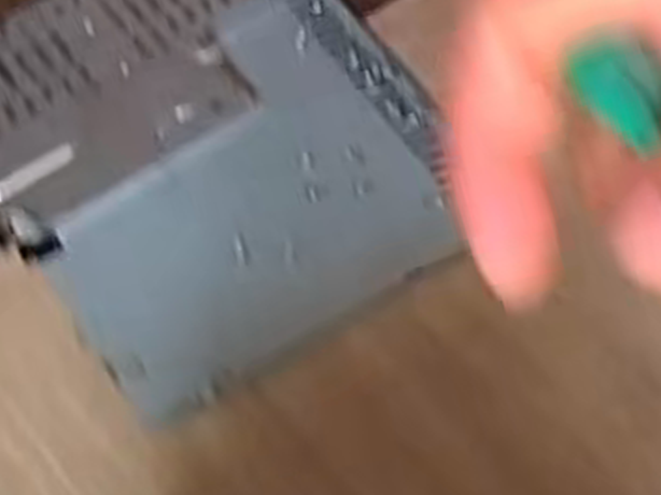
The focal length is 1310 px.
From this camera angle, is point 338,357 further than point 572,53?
Yes

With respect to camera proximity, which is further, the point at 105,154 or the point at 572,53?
the point at 105,154

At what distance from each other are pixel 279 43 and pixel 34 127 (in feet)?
0.324

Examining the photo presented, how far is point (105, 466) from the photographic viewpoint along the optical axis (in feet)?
1.432

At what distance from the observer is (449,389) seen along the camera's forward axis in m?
0.440

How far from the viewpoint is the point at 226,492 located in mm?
429

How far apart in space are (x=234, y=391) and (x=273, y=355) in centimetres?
1.8

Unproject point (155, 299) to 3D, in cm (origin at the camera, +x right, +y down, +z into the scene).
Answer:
(-6.1, 1.8, 46.7)

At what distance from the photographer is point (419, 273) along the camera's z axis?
18.23 inches

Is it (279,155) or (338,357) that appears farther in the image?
(279,155)

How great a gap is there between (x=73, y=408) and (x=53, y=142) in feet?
0.354

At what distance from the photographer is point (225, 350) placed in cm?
45.4

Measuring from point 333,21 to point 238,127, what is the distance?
0.064m

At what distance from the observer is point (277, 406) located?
44.4cm

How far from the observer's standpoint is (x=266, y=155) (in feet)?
1.625

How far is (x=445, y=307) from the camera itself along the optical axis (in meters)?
0.454

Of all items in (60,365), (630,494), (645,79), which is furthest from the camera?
(60,365)

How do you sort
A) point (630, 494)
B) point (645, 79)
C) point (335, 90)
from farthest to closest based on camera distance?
point (335, 90)
point (630, 494)
point (645, 79)

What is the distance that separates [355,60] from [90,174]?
0.111m

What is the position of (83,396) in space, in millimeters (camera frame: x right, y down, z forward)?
(-83, 50, 450)

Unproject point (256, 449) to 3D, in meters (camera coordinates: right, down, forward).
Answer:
(-0.024, 0.067, 0.436)

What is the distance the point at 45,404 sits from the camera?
17.67 inches

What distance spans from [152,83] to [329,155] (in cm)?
7.6
